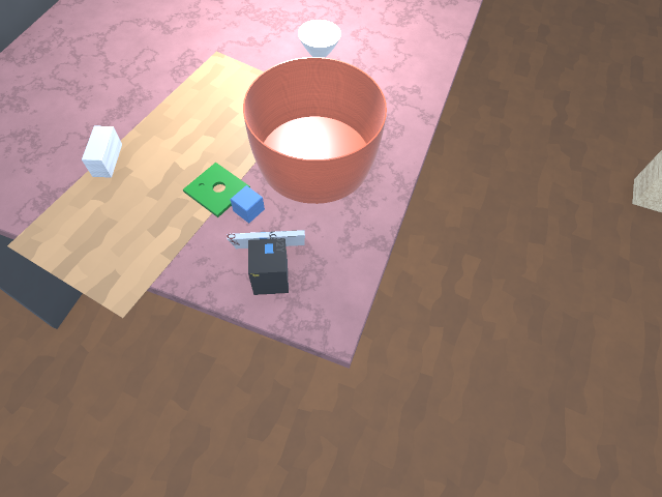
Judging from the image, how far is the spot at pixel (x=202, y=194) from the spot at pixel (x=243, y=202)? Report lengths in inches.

about 3.9 inches

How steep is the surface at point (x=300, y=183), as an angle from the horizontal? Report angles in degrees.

about 85°

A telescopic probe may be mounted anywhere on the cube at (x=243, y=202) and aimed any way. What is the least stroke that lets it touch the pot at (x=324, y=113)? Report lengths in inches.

about 1.4 inches

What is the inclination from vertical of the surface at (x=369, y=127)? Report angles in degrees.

about 8°

